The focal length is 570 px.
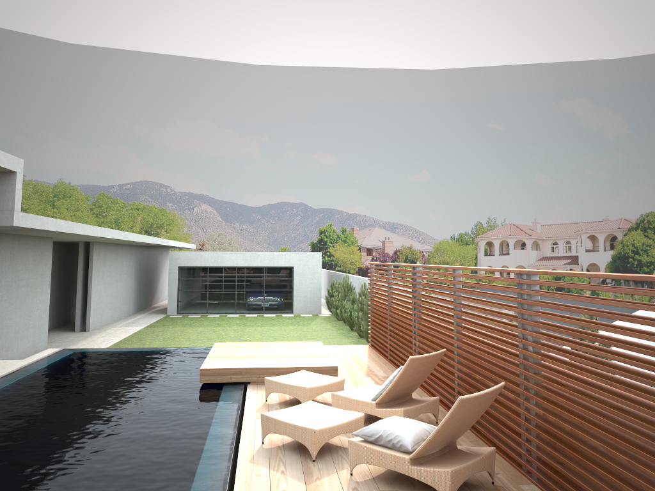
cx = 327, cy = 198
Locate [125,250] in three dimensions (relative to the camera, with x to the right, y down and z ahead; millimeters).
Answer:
(-8348, 2161, 23383)

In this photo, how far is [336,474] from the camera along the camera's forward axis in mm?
4818

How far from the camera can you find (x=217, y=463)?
16.7 ft

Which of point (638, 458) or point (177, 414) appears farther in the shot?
point (177, 414)

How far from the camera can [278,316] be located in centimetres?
2455

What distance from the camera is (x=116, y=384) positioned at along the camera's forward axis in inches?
323

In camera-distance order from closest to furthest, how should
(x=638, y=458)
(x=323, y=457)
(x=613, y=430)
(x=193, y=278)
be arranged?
1. (x=638, y=458)
2. (x=613, y=430)
3. (x=323, y=457)
4. (x=193, y=278)

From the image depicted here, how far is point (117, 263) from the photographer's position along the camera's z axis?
72.5ft

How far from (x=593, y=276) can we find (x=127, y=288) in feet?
74.4

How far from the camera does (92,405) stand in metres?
7.03

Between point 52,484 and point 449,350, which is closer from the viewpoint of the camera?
point 52,484

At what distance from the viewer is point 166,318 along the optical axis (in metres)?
23.6

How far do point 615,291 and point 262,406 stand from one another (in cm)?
472

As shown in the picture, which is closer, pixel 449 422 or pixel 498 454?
pixel 449 422

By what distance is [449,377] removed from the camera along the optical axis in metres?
6.99

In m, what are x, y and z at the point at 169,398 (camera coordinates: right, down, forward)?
(-2.07, 2.63, 7.40)

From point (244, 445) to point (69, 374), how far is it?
4680 millimetres

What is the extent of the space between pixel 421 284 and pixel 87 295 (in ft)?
47.2

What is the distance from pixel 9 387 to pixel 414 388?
18.8 feet

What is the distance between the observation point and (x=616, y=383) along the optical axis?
356 cm

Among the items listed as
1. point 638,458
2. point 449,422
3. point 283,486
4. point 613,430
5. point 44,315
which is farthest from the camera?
point 44,315

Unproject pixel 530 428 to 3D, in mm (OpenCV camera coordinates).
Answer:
(1684, 1907, 4686)

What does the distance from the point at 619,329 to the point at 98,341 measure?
15909 millimetres
